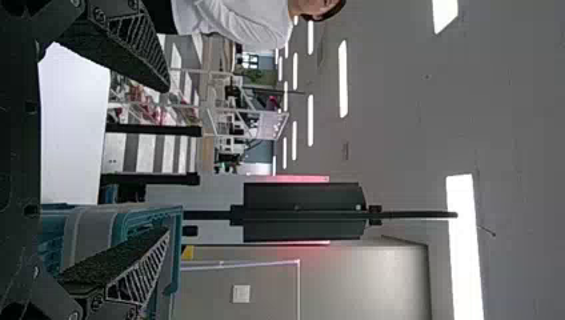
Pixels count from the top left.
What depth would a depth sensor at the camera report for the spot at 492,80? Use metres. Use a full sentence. The spot at 492,80 lies at roughly 1.85m from the camera.
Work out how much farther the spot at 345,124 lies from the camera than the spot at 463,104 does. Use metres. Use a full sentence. Taking the spot at 463,104 as the reference, the spot at 345,124 is farther away by 2.23m.
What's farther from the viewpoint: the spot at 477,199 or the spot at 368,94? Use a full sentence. From the camera's viewpoint, the farther of the spot at 477,199 and the spot at 368,94 is the spot at 368,94.
